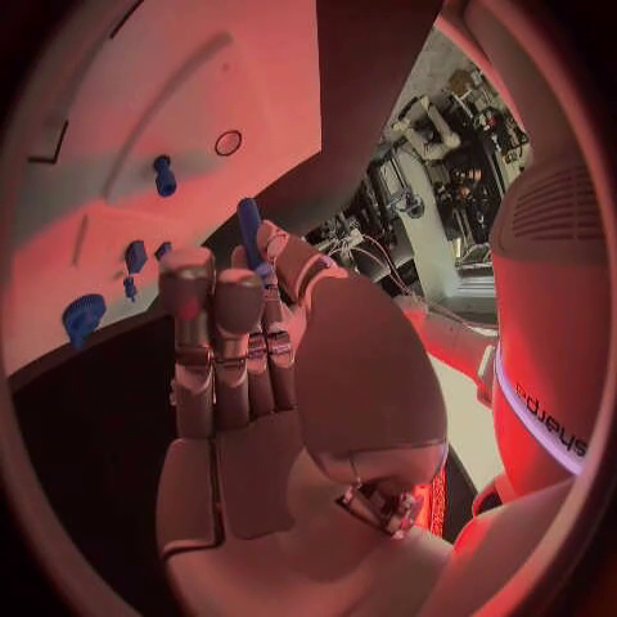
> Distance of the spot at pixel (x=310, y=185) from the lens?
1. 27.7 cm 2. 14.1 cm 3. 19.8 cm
1
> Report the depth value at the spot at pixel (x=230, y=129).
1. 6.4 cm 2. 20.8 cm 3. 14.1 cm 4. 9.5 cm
4
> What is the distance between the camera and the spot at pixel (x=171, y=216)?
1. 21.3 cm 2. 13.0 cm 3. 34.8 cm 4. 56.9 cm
2
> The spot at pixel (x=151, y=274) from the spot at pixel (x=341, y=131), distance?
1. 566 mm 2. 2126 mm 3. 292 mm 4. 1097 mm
3
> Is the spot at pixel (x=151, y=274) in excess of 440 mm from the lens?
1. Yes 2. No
2
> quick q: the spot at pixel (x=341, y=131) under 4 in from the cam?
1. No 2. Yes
1
